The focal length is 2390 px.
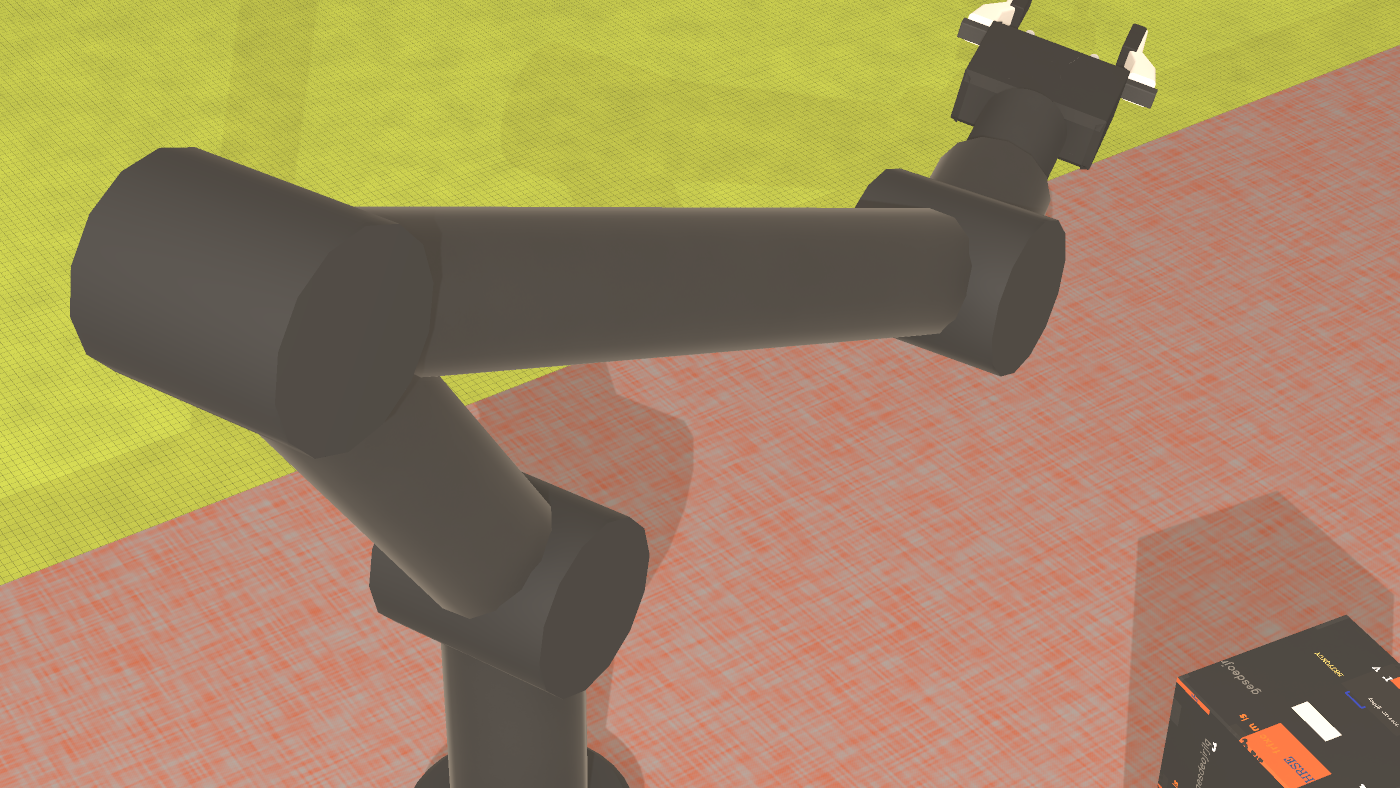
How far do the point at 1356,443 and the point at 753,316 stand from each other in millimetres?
486

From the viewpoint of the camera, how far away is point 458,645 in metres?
0.888

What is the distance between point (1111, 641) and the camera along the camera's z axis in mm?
1119

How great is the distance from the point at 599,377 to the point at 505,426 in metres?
0.065

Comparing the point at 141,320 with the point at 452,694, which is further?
the point at 452,694

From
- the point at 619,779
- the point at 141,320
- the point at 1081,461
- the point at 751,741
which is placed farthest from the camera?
the point at 1081,461

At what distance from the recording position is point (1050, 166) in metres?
1.122

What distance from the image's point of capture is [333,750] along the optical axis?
1052 mm

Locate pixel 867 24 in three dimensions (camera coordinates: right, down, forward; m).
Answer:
(0.242, -0.534, 3.460)

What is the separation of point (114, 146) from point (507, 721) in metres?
2.383

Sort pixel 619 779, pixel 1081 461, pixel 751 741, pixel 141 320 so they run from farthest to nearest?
pixel 1081 461, pixel 751 741, pixel 619 779, pixel 141 320

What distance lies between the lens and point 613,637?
0.908 metres

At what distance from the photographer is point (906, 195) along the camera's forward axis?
104.1 centimetres

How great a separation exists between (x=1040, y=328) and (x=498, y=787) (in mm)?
324

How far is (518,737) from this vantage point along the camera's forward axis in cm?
91.8

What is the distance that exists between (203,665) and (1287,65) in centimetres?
258.6

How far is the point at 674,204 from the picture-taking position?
305.2 centimetres

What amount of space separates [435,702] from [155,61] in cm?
242.2

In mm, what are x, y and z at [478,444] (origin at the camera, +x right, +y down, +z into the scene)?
(-74, 17, 803)

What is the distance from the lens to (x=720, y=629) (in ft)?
3.677

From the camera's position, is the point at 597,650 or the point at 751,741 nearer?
the point at 597,650

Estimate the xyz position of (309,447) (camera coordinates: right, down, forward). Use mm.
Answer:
(-113, 15, 690)
